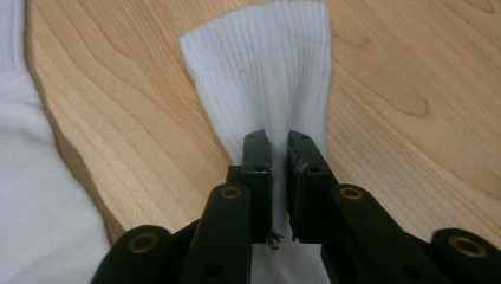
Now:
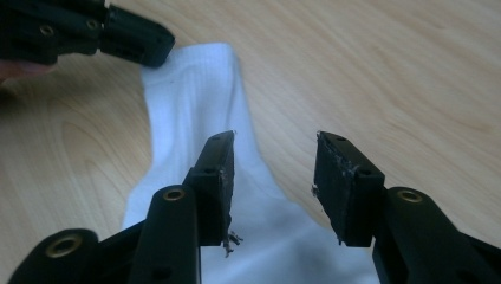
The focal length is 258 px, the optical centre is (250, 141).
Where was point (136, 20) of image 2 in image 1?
moved
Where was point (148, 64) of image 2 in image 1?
moved
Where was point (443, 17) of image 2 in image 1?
out of view
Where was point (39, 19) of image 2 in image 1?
moved
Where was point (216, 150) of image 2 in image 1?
on the gripper
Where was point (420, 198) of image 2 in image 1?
on the gripper
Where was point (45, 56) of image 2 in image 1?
moved
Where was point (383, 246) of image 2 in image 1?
on the gripper
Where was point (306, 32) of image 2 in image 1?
out of view
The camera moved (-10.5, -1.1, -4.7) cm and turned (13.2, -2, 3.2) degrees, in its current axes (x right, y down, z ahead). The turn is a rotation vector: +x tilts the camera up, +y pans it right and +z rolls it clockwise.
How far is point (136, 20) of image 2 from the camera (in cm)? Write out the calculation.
In image 1: it moved, so can't triangulate
Depth ≈ 16.2 cm
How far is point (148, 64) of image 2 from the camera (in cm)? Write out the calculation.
In image 1: it moved, so can't triangulate
Depth ≈ 18.3 cm
